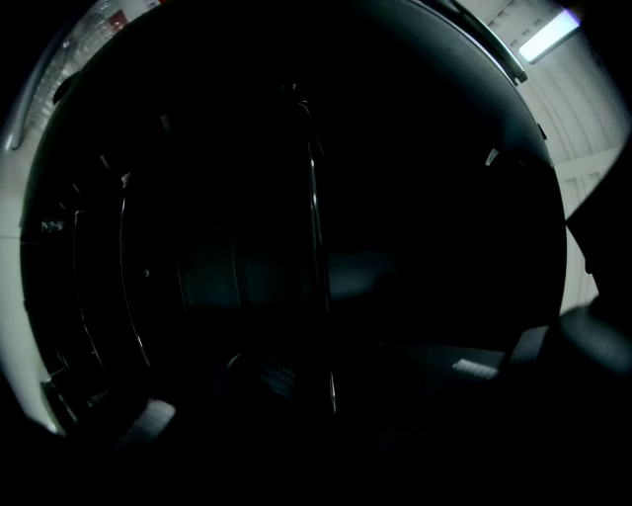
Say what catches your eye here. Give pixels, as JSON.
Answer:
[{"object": "thin metal wire shelf", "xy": [317, 246]}]

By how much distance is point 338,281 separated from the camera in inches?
12.94
